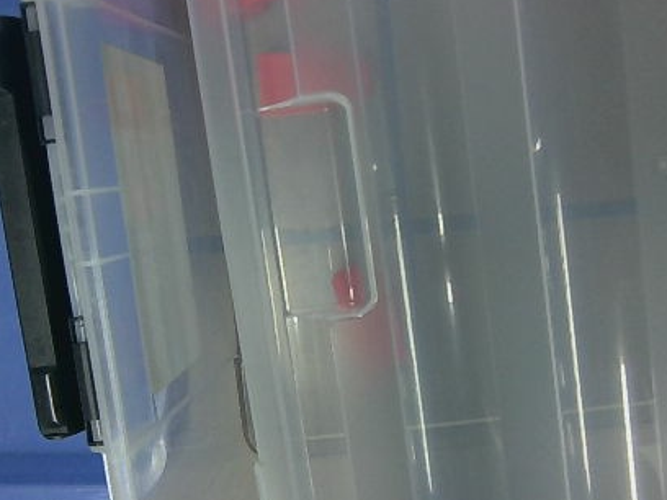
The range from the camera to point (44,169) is 32.1 cm.
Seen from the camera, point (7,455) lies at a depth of 48.1 cm.
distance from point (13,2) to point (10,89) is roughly 17.4 cm
